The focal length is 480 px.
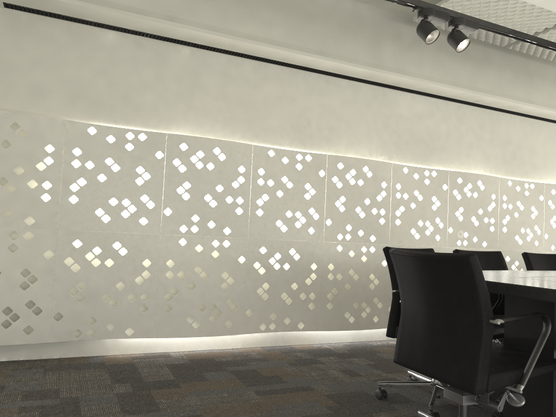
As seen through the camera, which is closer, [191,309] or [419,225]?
[191,309]

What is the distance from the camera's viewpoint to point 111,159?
301cm

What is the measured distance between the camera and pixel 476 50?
434 cm

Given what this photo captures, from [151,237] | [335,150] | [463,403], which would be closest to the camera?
[463,403]

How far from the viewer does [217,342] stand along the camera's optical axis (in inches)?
128

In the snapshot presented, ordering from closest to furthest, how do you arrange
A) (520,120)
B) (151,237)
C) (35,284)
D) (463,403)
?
(463,403), (35,284), (151,237), (520,120)

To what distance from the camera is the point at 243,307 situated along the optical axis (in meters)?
3.27

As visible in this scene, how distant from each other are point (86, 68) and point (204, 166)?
936mm

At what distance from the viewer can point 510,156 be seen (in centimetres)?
448

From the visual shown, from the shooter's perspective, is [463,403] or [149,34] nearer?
[463,403]

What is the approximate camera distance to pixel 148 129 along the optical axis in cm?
311

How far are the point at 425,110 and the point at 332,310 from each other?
6.14 ft

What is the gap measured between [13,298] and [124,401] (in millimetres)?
1015

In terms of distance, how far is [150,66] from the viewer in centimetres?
313

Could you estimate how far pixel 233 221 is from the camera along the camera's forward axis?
3274mm

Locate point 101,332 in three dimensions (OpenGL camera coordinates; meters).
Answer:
(-1.07, -0.75, -2.91)

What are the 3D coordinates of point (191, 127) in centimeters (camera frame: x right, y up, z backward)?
(-58, 54, -323)

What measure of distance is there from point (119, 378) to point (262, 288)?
1.14 m

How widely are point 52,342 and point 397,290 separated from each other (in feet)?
6.61

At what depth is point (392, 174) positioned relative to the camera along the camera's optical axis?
3.83m

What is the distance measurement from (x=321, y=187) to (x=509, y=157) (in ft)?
6.79

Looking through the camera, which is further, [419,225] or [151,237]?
[419,225]

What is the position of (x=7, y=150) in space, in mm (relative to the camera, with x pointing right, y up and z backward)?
(-1522, 329, -2714)
